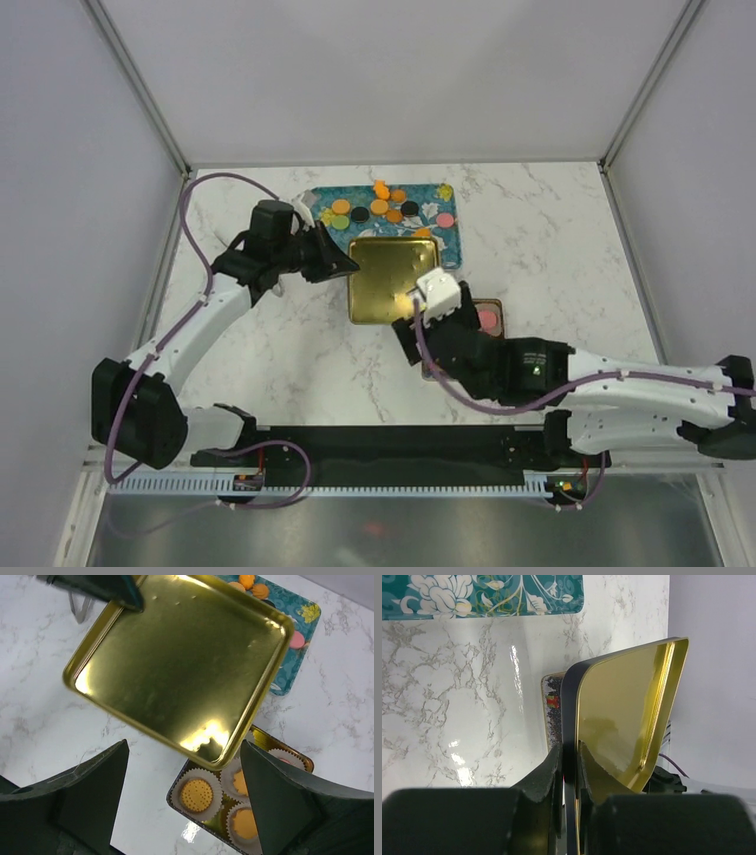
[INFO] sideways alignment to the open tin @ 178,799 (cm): left: 0.9
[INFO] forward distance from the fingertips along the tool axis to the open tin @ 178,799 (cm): 4.6
